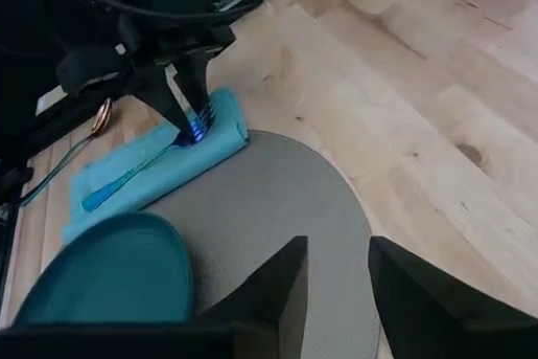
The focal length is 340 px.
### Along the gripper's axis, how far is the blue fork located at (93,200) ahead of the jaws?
10.8 in

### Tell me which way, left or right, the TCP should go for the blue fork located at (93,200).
left

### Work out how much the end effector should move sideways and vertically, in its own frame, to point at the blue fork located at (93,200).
left by 10.3 in, down by 3.8 in

